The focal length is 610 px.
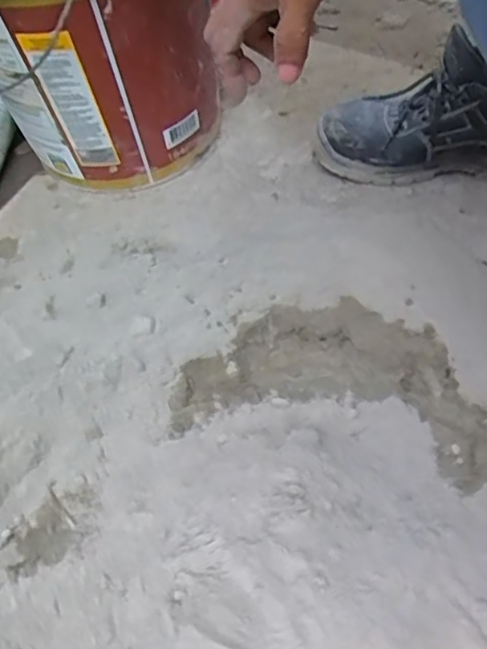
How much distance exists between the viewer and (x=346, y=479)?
0.49 m

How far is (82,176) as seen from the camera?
0.74 m

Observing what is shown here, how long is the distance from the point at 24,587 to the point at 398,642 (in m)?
0.30

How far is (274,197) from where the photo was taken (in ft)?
2.40

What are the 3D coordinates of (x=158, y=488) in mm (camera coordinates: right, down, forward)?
(-72, 140, 533)

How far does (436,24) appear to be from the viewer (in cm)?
95.8

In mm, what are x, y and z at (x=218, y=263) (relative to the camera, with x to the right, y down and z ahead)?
(-24, -61, 609)

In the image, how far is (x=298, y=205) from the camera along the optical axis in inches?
28.28

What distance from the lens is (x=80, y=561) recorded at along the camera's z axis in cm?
52.1

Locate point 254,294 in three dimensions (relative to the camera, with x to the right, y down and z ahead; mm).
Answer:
(12, -31, 612)

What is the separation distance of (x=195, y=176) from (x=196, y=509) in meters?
0.43

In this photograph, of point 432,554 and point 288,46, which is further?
point 432,554

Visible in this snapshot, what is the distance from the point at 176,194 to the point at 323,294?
25.5 centimetres

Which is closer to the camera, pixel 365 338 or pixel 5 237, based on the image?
pixel 365 338

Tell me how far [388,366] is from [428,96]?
30.1 centimetres

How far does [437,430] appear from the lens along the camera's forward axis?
0.55 m

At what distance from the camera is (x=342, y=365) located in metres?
0.59

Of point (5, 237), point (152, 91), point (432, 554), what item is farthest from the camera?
point (5, 237)

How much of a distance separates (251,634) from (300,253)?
1.158ft

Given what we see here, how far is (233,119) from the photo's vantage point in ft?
2.58

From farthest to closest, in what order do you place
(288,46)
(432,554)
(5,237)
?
(5,237) > (432,554) > (288,46)

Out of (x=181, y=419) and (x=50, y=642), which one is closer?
(x=50, y=642)

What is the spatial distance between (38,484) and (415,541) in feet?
1.07
